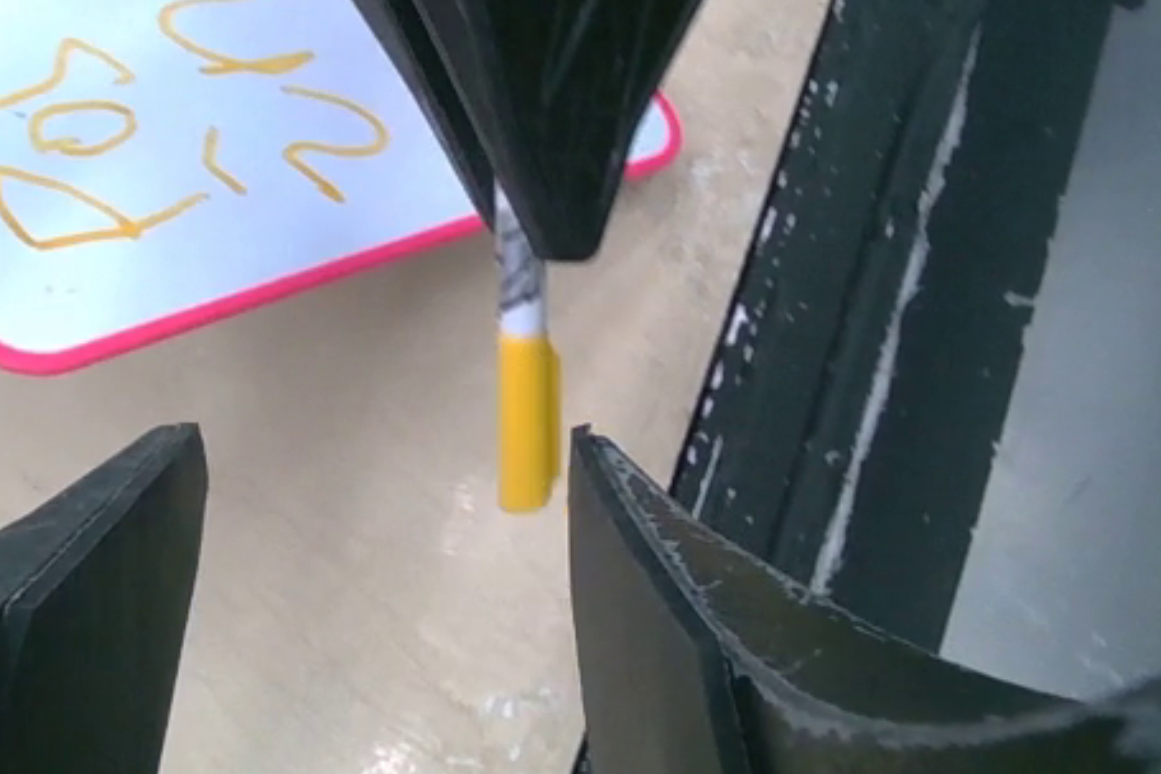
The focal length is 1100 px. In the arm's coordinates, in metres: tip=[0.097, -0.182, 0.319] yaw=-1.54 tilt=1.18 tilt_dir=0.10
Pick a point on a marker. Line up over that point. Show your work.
Marker: pixel (528, 411)
Going straight down, the gripper lands at: (530, 586)
Gap right in the image ≈ 0.015 m
Gap up in the image ≈ 0.023 m
Image right, in the arm's axes = (cos(yaw), sin(yaw)) = (cos(-1.54), sin(-1.54)) = (0.031, -1.000)
Image up, in the arm's axes = (-sin(yaw), cos(yaw)) = (1.000, 0.031)
Move = gap right · image right + gap up · image up = 0.015 · (0.031, -1.000) + 0.023 · (1.000, 0.031) = (0.023, -0.014) m
Goal = tip + move = (0.097, -0.182) + (0.023, -0.014) = (0.120, -0.196) m
Distance to move = √(0.023² + (-0.014)²) = 0.027 m
Lined up before the move (within 0.02 m)? 0.027 ≥ 0.02, so no
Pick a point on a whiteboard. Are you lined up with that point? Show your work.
Whiteboard: pixel (184, 197)
Going straight down, the gripper lands at: (530, 586)
Gap right in the image ≈ -0.101 m
Gap up in the image ≈ 0.113 m
Image right, in the arm's axes = (cos(yaw), sin(yaw)) = (cos(-1.54), sin(-1.54)) = (0.031, -1.000)
Image up, in the arm's axes = (-sin(yaw), cos(yaw)) = (1.000, 0.031)
Move = gap right · image right + gap up · image up = -0.101 · (0.031, -1.000) + 0.113 · (1.000, 0.031) = (0.110, 0.105) m
Goal = tip + move = (0.097, -0.182) + (0.110, 0.105) = (0.207, -0.077) m
Distance to move = √(0.110² + 0.105²) = 0.152 m
Lined up (within 0.02 m)? 0.152 ≥ 0.02, so no
